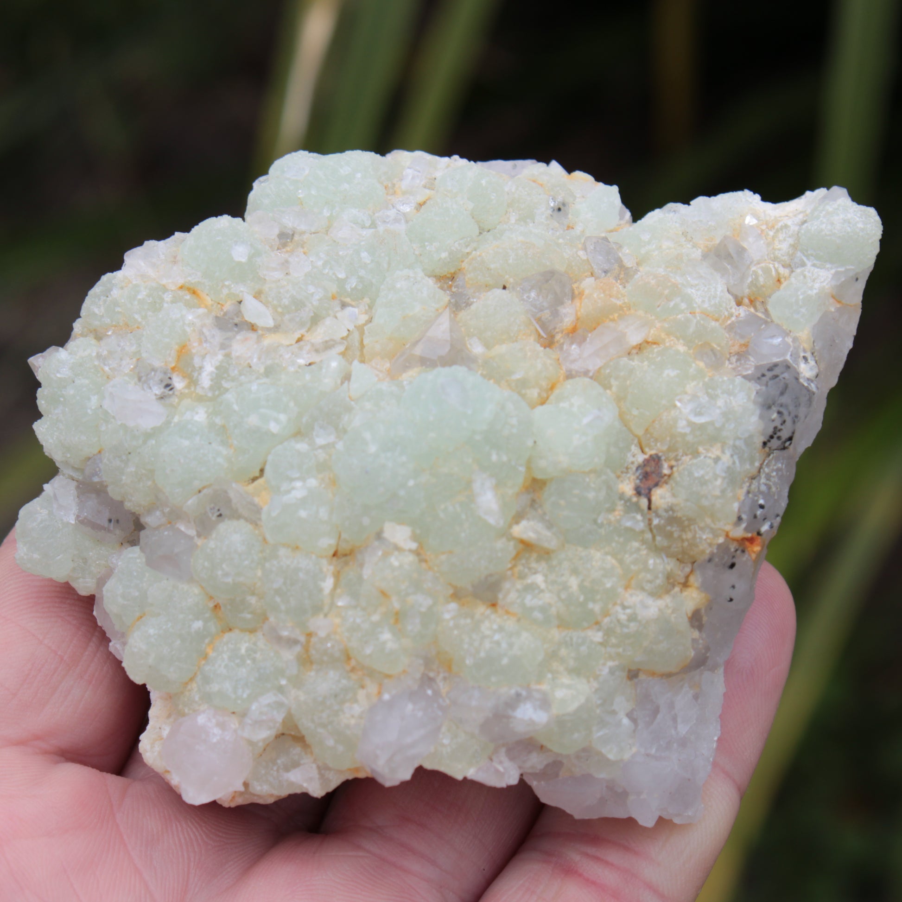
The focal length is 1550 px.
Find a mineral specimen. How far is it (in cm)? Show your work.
Location: (440, 473)
Edge pixels: (30, 568), (838, 372)
Apparent span = √((838 - 30)² + (568 - 372)²) = 831 px
True span ≈ 9.0 cm
Distance = focal length · true span / apparent span = 1550 · 9.0 / 831 = 16.8 cm
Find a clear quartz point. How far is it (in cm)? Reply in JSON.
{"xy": [435, 347], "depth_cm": 16.6}
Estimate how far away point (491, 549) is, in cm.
16.0
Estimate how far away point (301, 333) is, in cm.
17.1
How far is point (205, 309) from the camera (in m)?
0.174
